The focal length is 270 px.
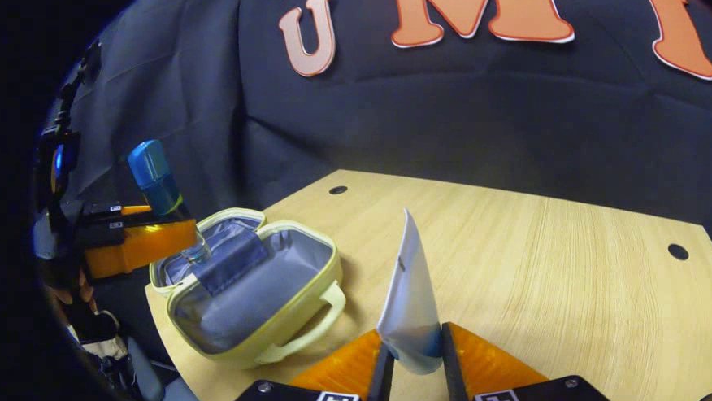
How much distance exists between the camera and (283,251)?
499 millimetres

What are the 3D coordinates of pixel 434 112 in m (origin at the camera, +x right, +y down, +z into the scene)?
(0.164, -0.224, 0.537)

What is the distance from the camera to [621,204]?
0.338m

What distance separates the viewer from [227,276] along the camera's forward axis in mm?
411

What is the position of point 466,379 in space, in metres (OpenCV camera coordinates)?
(0.038, 0.078, 0.072)

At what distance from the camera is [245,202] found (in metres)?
0.991

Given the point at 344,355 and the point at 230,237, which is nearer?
the point at 344,355

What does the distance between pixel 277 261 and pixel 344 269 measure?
140 mm

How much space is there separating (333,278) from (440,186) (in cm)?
39.9

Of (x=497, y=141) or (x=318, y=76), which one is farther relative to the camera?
(x=318, y=76)

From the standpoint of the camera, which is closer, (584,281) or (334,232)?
(584,281)

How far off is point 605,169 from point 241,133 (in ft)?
3.935

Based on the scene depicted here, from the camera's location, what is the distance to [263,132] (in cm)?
99.2

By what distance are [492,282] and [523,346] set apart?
125 mm

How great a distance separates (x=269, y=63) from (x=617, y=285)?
114.7cm

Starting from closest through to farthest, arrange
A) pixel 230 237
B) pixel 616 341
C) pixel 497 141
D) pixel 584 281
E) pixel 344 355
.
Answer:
pixel 344 355
pixel 616 341
pixel 584 281
pixel 497 141
pixel 230 237

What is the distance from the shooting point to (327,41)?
0.593 meters

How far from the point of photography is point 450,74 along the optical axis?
1.495 feet

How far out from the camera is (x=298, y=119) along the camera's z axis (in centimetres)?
84.9

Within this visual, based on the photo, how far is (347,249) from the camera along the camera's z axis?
490 millimetres

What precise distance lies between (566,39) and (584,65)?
0.206 ft

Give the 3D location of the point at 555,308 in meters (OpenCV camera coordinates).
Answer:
(0.250, 0.160, 0.240)

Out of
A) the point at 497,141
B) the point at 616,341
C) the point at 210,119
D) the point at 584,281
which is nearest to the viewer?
the point at 616,341
